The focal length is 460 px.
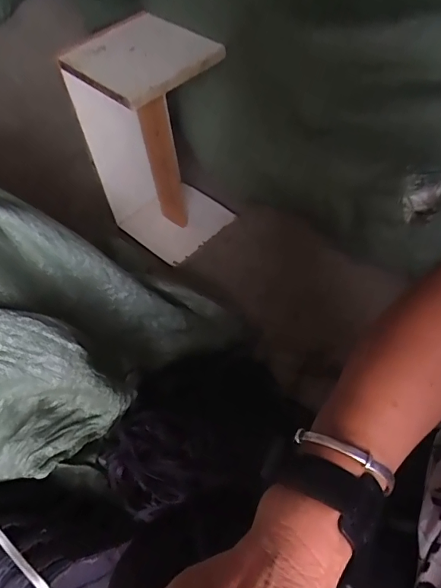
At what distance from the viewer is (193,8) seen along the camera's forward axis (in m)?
0.80

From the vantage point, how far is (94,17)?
4.174ft

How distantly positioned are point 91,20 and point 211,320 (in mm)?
961

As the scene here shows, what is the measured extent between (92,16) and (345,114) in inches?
34.48

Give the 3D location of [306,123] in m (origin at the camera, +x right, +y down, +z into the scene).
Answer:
(0.161, -0.318, 0.850)

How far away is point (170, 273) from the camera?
1014mm

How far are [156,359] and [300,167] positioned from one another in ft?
1.59

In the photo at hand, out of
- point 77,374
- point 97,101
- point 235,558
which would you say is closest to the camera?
point 235,558

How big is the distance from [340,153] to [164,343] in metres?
0.48

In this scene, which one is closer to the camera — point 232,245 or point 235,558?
point 235,558

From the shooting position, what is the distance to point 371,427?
0.26 m

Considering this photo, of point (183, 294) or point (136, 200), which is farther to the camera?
point (136, 200)

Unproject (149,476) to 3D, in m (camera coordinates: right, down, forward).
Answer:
(-0.099, 0.253, 0.629)

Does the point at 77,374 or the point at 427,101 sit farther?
the point at 427,101

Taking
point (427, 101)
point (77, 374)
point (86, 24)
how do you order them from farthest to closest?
point (86, 24) → point (427, 101) → point (77, 374)

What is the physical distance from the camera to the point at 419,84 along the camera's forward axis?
26.05 inches

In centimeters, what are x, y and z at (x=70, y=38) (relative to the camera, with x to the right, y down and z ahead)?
(-42.9, -73.2, 133.2)

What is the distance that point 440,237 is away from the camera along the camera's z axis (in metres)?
0.84

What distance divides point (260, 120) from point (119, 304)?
464 mm

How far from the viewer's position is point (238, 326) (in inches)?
34.35

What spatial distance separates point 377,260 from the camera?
932mm

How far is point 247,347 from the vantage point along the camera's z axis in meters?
0.87

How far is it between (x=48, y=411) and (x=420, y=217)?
0.70 meters
